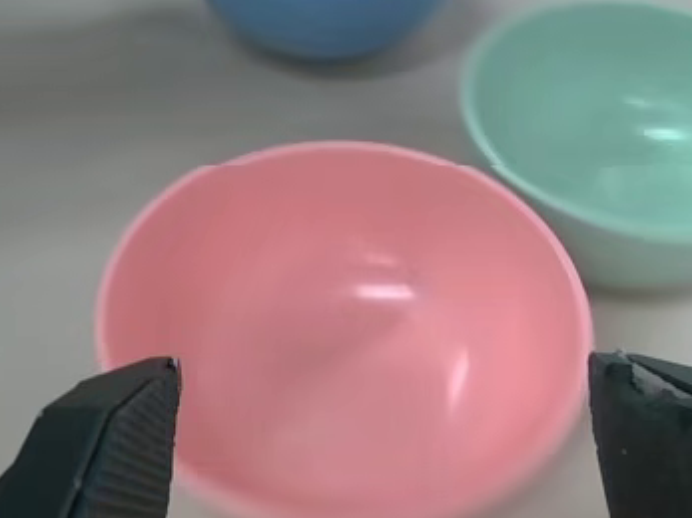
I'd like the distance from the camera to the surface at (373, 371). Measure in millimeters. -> 265 millimeters.
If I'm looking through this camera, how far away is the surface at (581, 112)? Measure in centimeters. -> 34.1 centimeters.
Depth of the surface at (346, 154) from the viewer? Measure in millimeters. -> 254 millimeters.
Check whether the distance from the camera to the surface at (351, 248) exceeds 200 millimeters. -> Yes.
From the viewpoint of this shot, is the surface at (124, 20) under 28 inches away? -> Yes.
